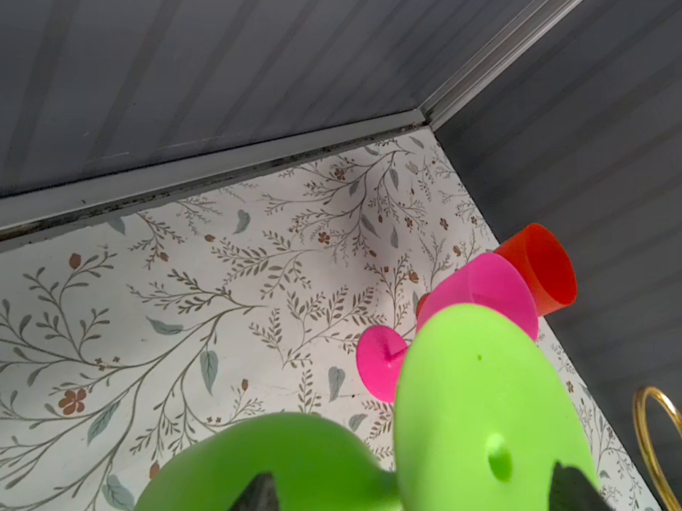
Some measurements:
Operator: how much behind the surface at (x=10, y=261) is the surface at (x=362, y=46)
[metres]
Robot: 0.118 m
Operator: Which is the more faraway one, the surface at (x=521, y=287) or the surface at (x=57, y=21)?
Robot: the surface at (x=521, y=287)
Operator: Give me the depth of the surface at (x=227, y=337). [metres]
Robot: 0.435 m
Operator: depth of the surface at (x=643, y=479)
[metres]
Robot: 0.702 m
